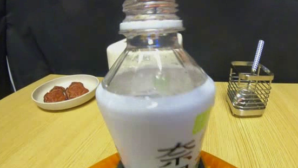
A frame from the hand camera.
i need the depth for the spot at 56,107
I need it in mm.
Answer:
About 333 mm.
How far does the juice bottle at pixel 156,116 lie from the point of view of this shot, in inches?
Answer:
About 2.6 in.
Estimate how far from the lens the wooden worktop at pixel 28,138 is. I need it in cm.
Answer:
About 25.0 cm.
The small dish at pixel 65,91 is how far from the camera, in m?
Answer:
About 0.403 m.
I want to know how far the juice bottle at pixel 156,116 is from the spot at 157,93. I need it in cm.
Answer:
About 1.0 cm.
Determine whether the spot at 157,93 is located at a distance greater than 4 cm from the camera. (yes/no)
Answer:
Yes.
